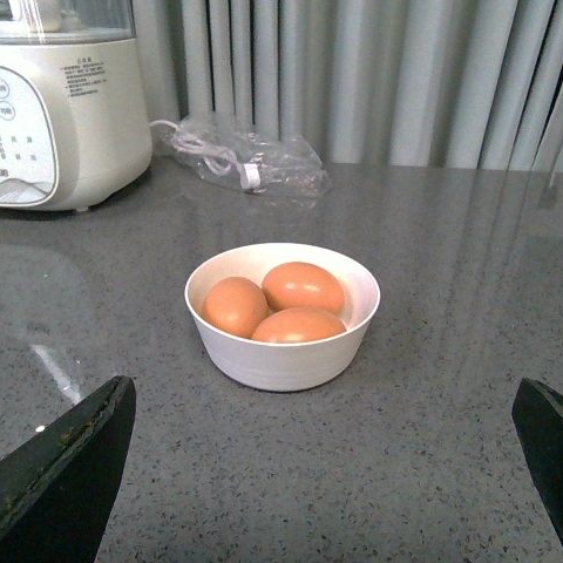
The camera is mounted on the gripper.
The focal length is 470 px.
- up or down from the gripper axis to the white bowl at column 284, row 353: down
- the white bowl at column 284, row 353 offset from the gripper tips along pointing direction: 12 cm
